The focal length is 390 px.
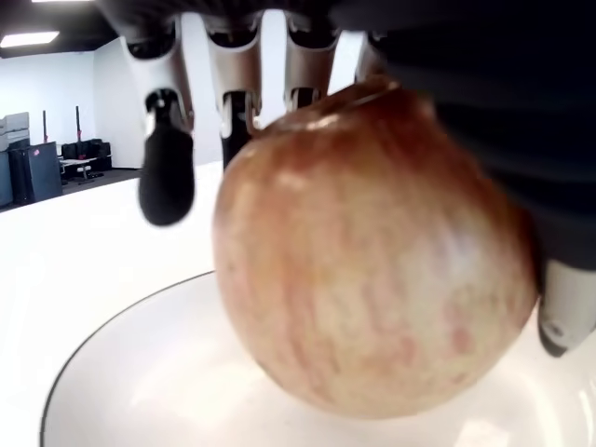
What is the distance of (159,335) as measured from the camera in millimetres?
135

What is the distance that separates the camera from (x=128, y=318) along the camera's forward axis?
0.132 m

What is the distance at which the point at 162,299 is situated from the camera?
148mm

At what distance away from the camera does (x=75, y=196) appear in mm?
598

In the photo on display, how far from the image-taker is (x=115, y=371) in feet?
0.367

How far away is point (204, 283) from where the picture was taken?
0.164 m

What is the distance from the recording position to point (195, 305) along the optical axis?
154mm

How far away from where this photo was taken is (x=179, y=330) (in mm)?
142

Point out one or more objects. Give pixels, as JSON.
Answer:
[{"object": "plate", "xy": [122, 373]}, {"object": "apple", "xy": [372, 270]}]
